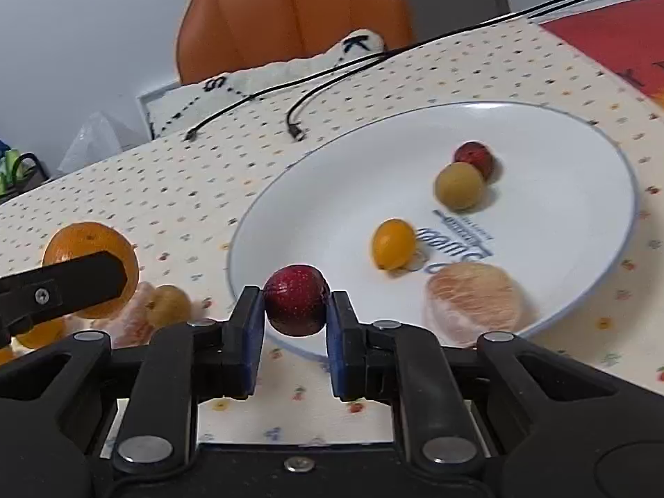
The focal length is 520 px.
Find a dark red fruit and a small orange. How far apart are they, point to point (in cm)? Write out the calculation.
Dark red fruit: at (297, 289), depth: about 13.3 cm
Small orange: at (394, 239), depth: about 25.3 cm
Offset across the image: about 4.7 cm
Depth offset = 25.3 - 13.3 = 12.0 cm
Straight-line distance = sqrt(offset across the image^2 + depth offset^2) = sqrt(4.7^2 + 12.0^2) = 12.9 cm
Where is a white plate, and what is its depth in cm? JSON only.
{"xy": [555, 217], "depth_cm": 24.0}
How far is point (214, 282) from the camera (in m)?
0.314
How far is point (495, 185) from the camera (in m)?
0.285
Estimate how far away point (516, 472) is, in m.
0.050
